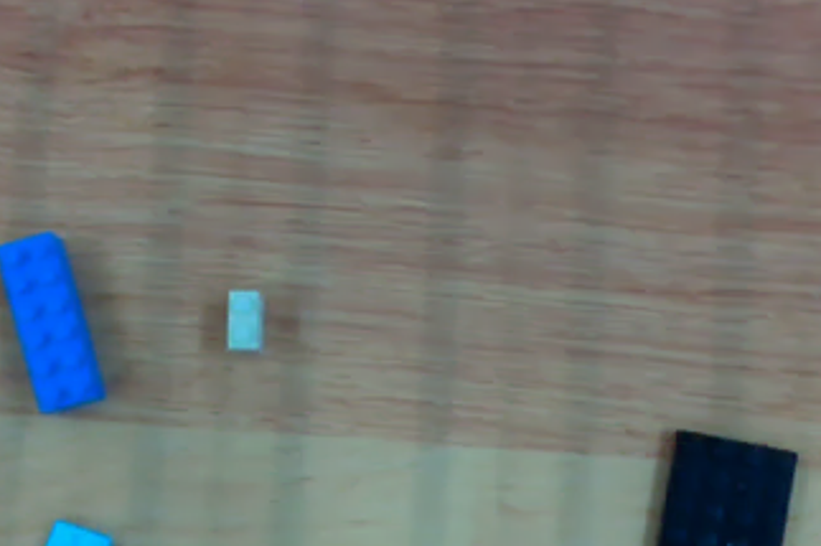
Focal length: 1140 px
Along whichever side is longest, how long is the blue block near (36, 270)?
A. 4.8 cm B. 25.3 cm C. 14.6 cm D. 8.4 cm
A
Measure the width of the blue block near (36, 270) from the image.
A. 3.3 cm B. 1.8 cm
B
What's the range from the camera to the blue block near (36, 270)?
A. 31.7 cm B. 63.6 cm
A
